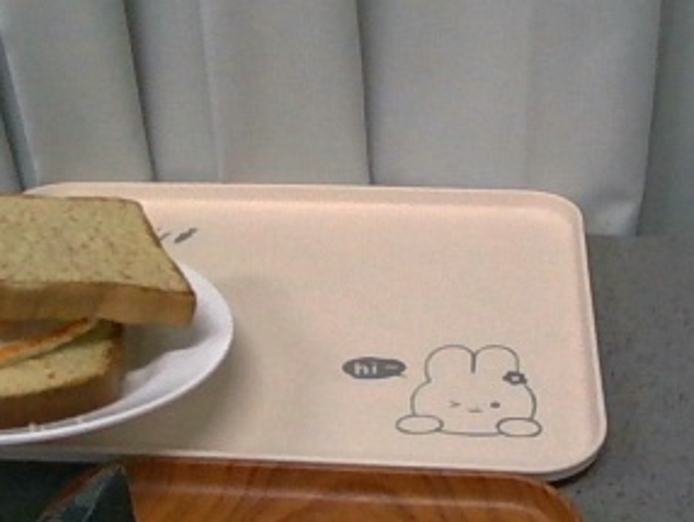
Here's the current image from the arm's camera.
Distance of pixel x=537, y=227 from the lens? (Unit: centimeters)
~61.7 centimeters
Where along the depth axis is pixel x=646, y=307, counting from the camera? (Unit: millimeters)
~539 millimeters
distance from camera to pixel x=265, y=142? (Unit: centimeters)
~63.4 centimeters
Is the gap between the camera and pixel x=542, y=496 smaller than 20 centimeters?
nope
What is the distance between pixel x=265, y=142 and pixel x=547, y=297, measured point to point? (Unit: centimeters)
~21.2 centimeters
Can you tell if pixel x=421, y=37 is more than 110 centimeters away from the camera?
nope
